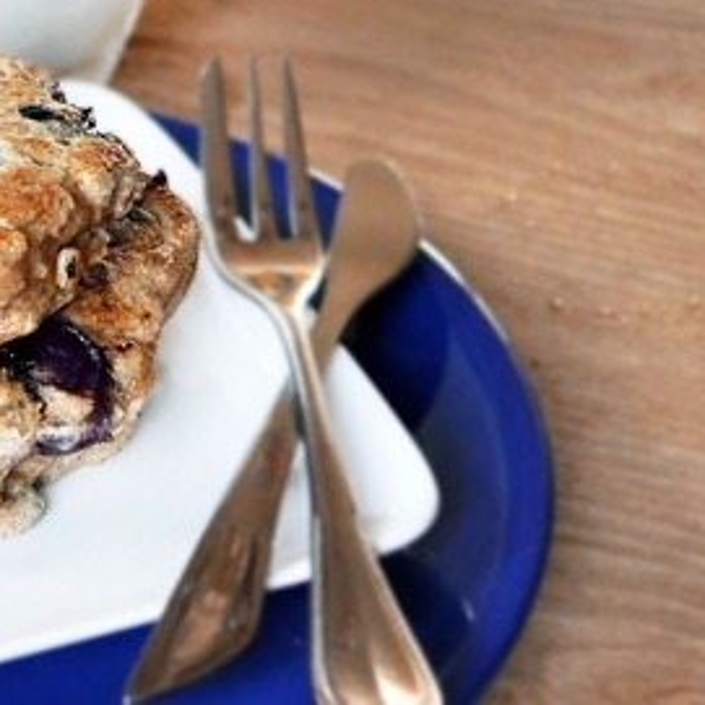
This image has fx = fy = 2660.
please estimate depth for the fork tine located at column 297, row 165
Give it in inches. Digits only. -> 17.5
